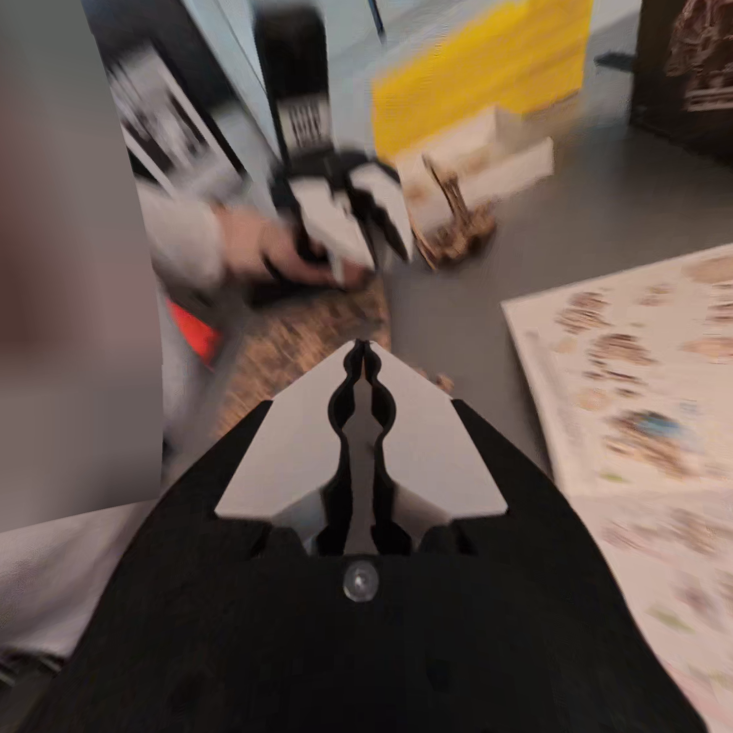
What is the depth value of the spot at 569,273?
Answer:
From the viewpoint of this photo, the spot at 569,273 is 24.1 cm away.
What is the depth value of the spot at 217,515?
Answer:
From the viewpoint of this photo, the spot at 217,515 is 6.4 cm away.
What is the depth value of the spot at 176,156?
Answer:
From the viewpoint of this photo, the spot at 176,156 is 75.4 cm away.
What is the depth value of the spot at 728,268?
Answer:
From the viewpoint of this photo, the spot at 728,268 is 18.8 cm away.
What is the depth value of the spot at 508,182?
Answer:
From the viewpoint of this photo, the spot at 508,182 is 33.6 cm away.
What is the depth value of the spot at 451,109?
Answer:
From the viewpoint of this photo, the spot at 451,109 is 43.2 cm away.
How far back from the lens is the spot at 237,21?
Answer:
The camera is separated from the spot at 237,21 by 197.8 cm.
